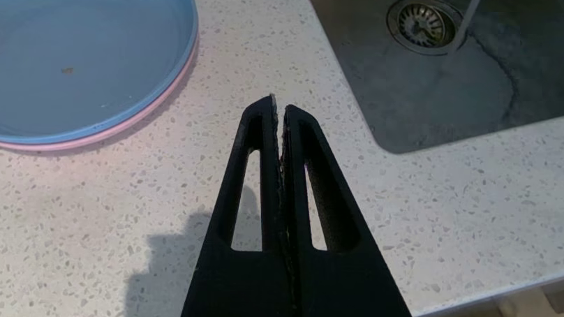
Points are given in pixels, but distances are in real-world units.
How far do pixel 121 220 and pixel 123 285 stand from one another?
0.129 feet

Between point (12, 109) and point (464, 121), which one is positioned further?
point (464, 121)

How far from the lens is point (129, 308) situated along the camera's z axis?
0.258m

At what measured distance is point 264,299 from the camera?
7.9cm

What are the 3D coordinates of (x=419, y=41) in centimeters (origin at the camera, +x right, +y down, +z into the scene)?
(19.9, -17.0, 67.9)

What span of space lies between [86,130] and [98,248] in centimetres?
7.3

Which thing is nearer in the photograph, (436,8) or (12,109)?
(12,109)

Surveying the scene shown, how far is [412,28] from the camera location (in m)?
0.690

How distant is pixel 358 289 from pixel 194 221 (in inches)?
8.33

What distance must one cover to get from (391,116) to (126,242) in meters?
0.435

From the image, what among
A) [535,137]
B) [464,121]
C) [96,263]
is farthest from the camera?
[464,121]

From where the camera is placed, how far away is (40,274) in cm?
26.2

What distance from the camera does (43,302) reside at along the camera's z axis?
255 millimetres

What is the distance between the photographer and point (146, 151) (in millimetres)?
300

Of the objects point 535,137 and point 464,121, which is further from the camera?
point 464,121

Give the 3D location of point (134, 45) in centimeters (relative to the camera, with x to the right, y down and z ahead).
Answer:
(-10.9, -8.3, 32.4)

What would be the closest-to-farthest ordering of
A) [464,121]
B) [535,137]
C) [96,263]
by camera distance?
1. [96,263]
2. [535,137]
3. [464,121]

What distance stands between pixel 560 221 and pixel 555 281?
0.039 meters

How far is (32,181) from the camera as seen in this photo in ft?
0.931

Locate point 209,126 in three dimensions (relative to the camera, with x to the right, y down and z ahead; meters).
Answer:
(-0.050, -0.022, 0.313)

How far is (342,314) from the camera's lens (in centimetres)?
7.7

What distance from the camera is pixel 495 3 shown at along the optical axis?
725 millimetres

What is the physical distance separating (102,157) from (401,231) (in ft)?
0.646
